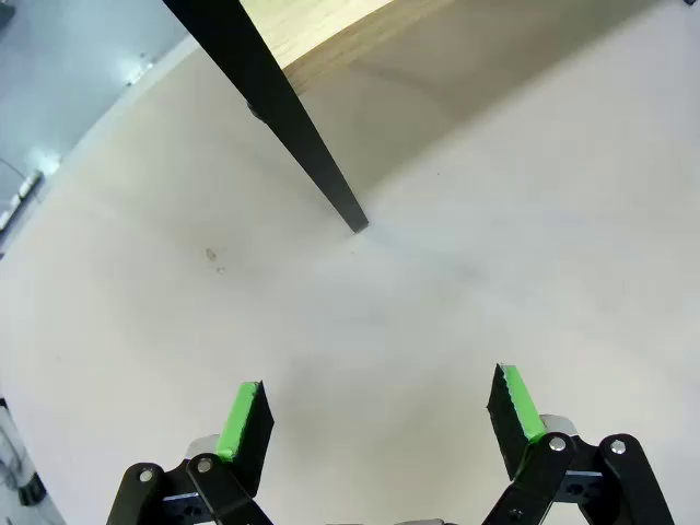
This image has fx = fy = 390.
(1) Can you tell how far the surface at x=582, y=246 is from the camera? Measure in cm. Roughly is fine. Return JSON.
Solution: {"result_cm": 22}
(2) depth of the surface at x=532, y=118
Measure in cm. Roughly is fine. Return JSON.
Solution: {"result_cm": 22}
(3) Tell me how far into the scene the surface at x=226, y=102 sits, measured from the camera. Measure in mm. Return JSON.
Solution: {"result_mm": 248}
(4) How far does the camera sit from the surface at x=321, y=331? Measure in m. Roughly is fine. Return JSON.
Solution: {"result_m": 0.23}
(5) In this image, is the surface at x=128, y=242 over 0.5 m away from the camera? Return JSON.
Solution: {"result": false}
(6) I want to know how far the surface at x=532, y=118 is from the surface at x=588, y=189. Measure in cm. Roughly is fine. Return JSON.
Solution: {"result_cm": 6}
